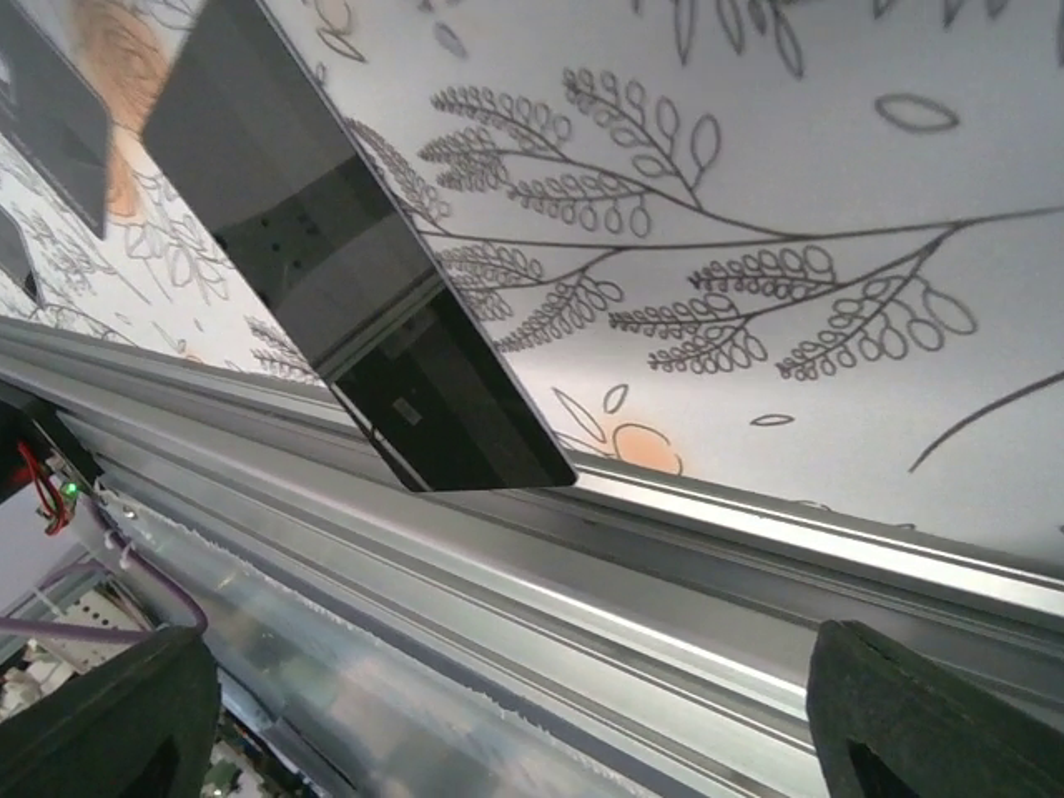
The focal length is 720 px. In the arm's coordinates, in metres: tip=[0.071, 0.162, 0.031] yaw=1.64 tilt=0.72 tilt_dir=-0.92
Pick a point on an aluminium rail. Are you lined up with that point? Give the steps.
Aluminium rail: pixel (729, 549)
Going straight down, the gripper lands at: (631, 512)
Offset right in the image: about 0.015 m
Offset up in the image: about -0.001 m
Image right, in the arm's axes = (cos(yaw), sin(yaw)) = (cos(1.64), sin(1.64)) = (-0.069, 0.998)
Image up, in the arm's axes = (-sin(yaw), cos(yaw)) = (-0.998, -0.069)
Move = offset right * image right + offset up * image up = 0.015 * (-0.069, 0.998) + (-0.001) * (-0.998, -0.069) = (0.000, 0.015) m
Target = tip + move = (0.071, 0.162) + (0.000, 0.015) = (0.071, 0.177) m
Distance to move = sqrt(0.000^2 + 0.015^2) = 0.015 m
Lined up (within 0.02 m)? 0.015 < 0.02, so yes
